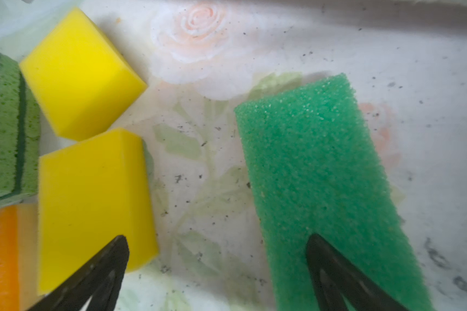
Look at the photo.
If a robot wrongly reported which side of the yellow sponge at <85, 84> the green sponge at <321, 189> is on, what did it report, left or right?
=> left
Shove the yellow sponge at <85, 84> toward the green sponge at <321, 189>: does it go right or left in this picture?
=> right
